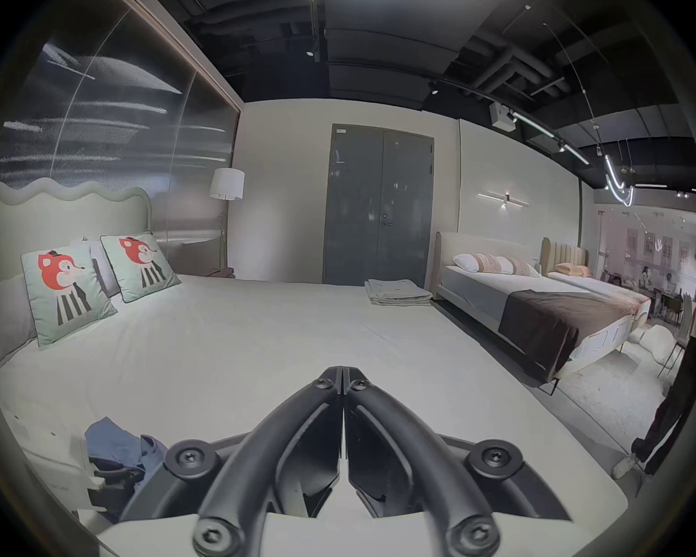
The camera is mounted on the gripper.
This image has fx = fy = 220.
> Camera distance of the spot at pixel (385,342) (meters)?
0.649
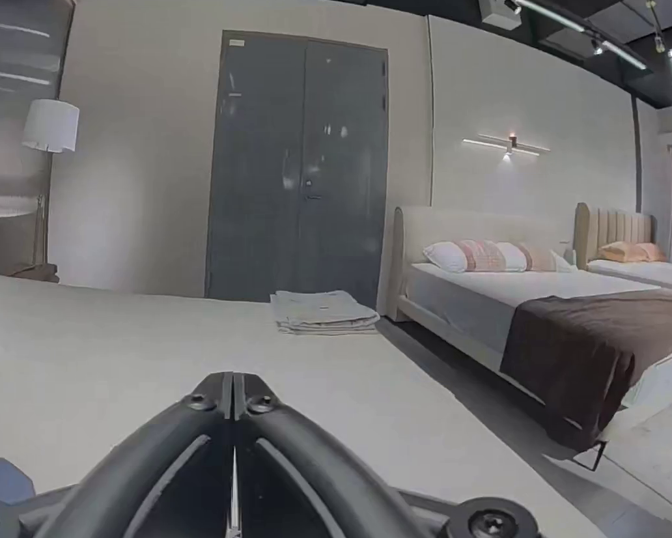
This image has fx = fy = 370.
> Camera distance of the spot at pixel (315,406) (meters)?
0.659
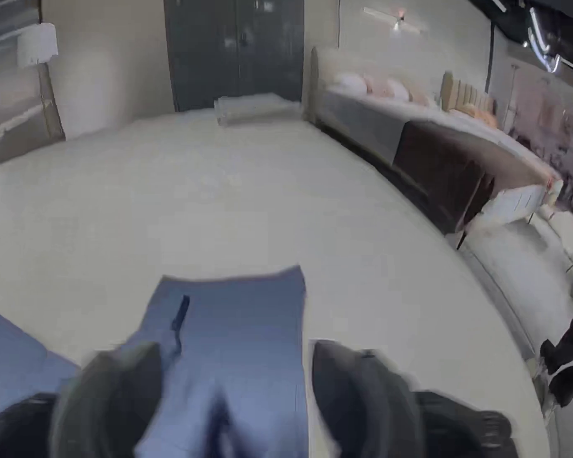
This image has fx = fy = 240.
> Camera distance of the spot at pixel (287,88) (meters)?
2.436
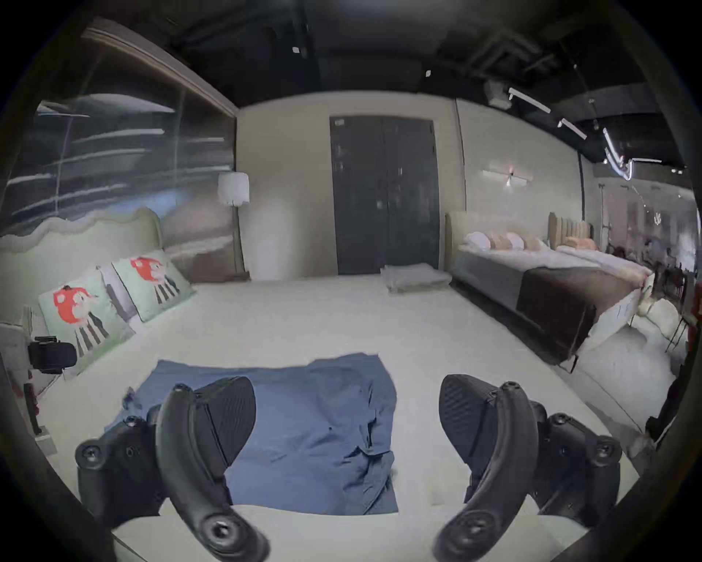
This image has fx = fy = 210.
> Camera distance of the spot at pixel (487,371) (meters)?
0.381
